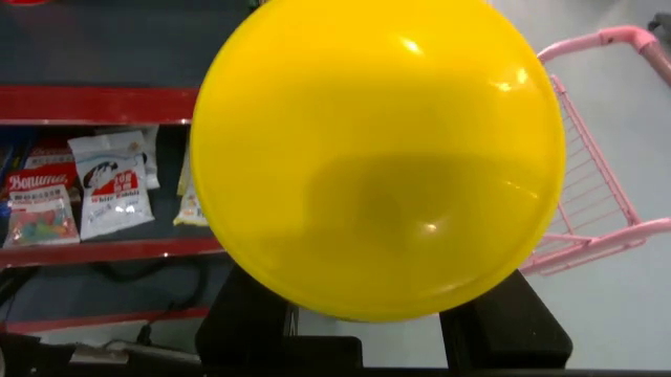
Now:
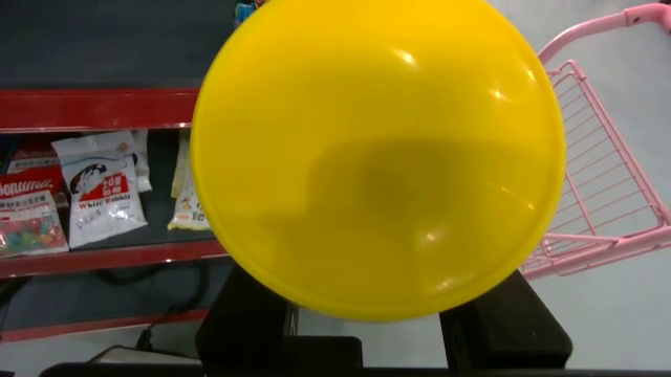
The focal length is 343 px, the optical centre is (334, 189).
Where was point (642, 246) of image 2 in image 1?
[612, 245]
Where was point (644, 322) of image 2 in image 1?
[630, 329]
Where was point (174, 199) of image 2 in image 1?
[180, 196]
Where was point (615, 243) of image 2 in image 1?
[589, 242]
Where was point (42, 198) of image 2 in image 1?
[57, 192]
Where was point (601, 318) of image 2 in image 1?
[588, 325]
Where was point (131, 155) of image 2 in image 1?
[141, 154]
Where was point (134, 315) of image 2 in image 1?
[136, 310]
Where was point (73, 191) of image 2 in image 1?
[86, 186]
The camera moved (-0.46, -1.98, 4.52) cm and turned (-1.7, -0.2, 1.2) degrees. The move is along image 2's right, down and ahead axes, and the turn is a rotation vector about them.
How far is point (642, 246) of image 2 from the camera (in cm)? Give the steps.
In image 1: (612, 245)
Lens distortion: small
Corrected for the turn = (612, 245) rotated by (1.7, 0.2, -1.2) degrees = (614, 229)
Shift in x = 614 − 642 = -28 px
Pixels from centre = 614 − 334 = 280 px
Depth = (focal length × move right − pixels from centre × move ahead) / shift = (343 × (-0.46) − 280 × 4.52) / (-28) = (-157.78 − 1265.6) / (-28) = -1423.38 / (-28) = 50.8 cm
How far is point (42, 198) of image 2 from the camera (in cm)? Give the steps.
In image 1: (57, 192)
Lens distortion: small
Corrected for the turn = (57, 192) rotated by (1.7, 0.2, -1.2) degrees = (59, 188)
Shift in x = 59 − 42 = 17 px
Pixels from centre = 59 − 334 = -275 px
Depth = (focal length × move right − pixels from centre × move ahead) / shift = (343 × (-0.46) − (-275) × 4.52) / 17 = (-157.78 − (-1243)) / 17 = 1085.22 / 17 = 63.8 cm
